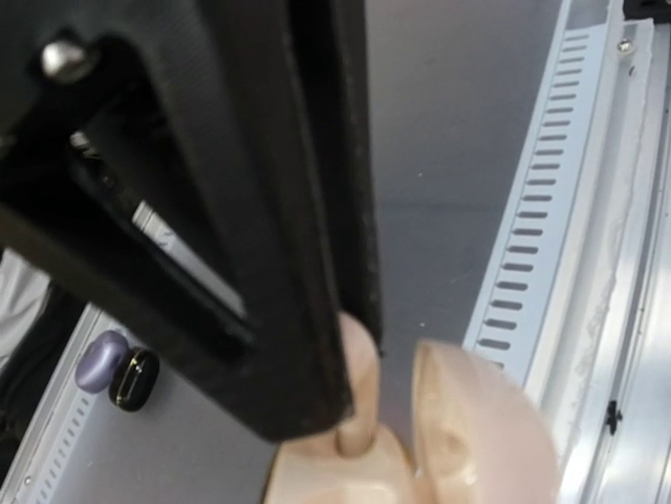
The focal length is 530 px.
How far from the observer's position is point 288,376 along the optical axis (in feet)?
0.240

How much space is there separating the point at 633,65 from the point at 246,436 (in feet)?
1.096

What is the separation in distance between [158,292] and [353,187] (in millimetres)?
36

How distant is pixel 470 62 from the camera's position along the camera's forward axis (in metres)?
0.381

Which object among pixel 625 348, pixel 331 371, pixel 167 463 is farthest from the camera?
pixel 167 463

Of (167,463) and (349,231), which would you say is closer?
(349,231)

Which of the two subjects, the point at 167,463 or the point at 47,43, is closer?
the point at 47,43

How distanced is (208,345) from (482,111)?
1.034 ft

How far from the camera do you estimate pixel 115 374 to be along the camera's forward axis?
1.384 feet

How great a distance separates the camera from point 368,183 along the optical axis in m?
0.092

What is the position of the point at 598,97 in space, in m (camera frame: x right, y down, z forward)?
(0.161, -0.093, 0.295)

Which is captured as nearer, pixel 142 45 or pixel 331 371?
pixel 142 45

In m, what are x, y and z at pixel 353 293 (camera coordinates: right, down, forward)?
(0.004, 0.007, 0.094)

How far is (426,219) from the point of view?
331 mm

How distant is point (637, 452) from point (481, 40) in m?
0.311

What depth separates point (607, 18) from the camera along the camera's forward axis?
0.319 meters

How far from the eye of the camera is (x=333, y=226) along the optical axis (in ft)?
0.300

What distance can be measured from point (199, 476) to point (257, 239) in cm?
32.6

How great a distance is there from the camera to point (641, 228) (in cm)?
24.2

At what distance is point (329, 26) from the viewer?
8.1cm

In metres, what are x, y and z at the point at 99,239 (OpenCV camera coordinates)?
(-0.035, -0.002, 0.077)

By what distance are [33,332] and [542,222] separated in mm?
720

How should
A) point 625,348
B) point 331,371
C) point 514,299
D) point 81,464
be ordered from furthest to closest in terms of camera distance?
point 81,464 → point 514,299 → point 625,348 → point 331,371
